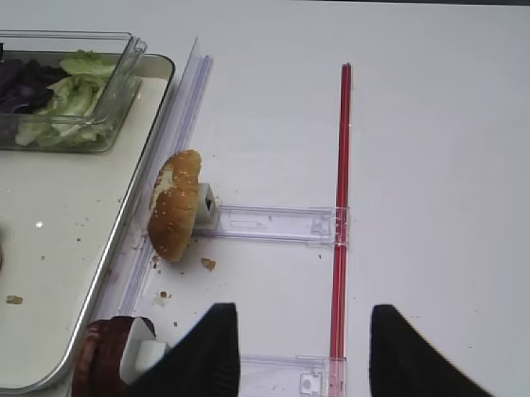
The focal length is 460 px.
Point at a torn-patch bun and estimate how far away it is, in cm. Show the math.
Position in the image: (173, 205)
Endpoints: (164, 258), (182, 152)
Span in pixels = sqrt((182 - 164)^2 + (258 - 152)^2) = 108 px
Actual span ≈ 8.3 cm
Distance = focal length * actual span / span in pixels = 460 * 8.3 / 108 = 35.4 cm
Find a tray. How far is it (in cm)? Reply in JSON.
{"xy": [66, 203], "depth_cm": 42.1}
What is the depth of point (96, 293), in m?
0.363
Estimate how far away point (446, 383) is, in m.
0.080
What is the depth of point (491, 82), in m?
0.520
